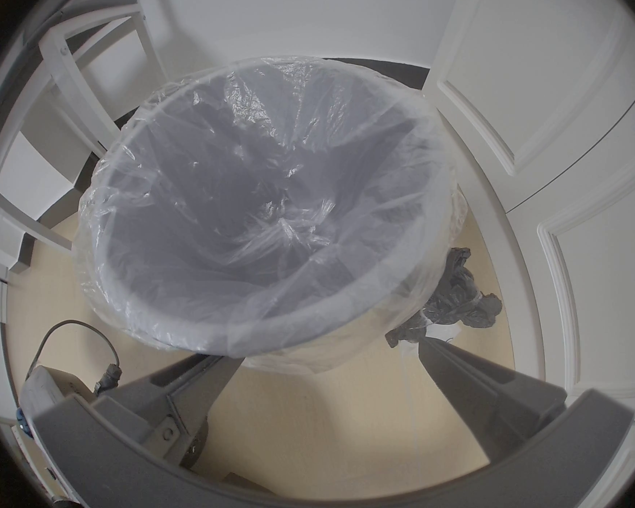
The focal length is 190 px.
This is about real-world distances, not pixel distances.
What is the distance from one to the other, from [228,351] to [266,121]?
0.614 ft

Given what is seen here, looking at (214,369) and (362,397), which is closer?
(214,369)

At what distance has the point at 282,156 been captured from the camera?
0.179 meters

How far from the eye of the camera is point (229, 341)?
5.6 cm

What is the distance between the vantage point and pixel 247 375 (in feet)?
0.842

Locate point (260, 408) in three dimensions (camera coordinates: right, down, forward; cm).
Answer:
(-9.3, 24.1, 24.0)

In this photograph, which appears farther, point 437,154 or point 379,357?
point 379,357

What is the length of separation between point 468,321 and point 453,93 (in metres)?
0.470

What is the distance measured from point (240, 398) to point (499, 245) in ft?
1.808

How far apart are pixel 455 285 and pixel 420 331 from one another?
0.250 feet

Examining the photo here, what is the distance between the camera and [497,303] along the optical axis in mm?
133

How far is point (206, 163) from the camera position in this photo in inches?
5.96

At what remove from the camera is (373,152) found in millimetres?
128

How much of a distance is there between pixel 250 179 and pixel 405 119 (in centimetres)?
16.0

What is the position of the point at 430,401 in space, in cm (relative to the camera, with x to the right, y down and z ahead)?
(18.7, 25.4, 23.7)

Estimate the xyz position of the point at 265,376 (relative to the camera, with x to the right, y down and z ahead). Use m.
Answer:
(-0.082, 0.188, 0.257)

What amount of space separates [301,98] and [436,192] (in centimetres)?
14.8

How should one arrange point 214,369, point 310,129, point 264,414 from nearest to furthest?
point 214,369 → point 310,129 → point 264,414

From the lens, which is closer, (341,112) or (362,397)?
(341,112)

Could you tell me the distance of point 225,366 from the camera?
0.243 ft

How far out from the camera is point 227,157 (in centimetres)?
16.1

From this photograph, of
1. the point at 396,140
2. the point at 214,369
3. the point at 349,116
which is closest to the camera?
the point at 214,369

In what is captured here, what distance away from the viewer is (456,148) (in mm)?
337
